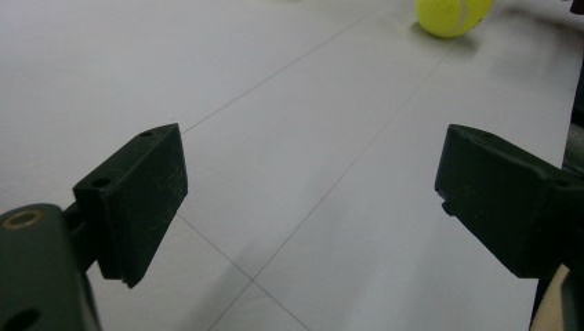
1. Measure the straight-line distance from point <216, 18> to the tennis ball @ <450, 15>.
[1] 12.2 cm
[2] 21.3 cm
[2]
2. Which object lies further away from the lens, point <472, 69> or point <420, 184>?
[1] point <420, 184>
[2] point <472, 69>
[2]
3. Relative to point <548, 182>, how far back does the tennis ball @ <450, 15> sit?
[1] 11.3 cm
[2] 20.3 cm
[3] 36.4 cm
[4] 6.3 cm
[2]
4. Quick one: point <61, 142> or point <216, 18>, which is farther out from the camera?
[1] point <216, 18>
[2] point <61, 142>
[1]
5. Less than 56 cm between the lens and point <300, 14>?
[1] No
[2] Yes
[2]
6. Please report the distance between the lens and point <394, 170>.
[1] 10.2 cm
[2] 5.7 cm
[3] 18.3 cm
[3]
